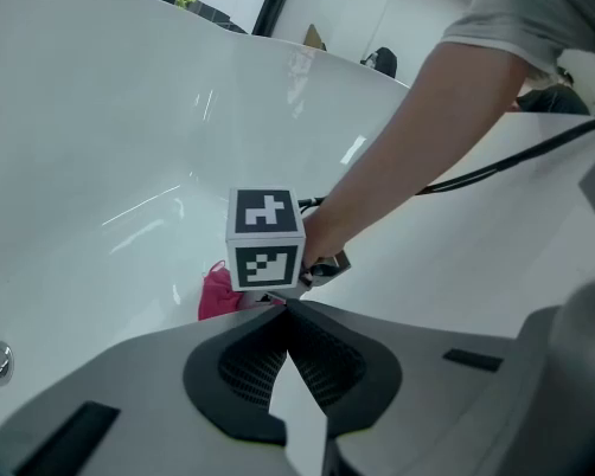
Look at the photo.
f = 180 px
How far is it from pixel (152, 243) over to pixel (145, 250)? In meters, please. No need to be exact.
Answer: 0.02 m
Could you tell me how far apart pixel (211, 252) and pixel (148, 178) really are? In meters, please. No need to be exact.
Answer: 0.20 m
Which one is closer to the lens, pixel (144, 101) or pixel (148, 178), in this image?
Answer: pixel (144, 101)
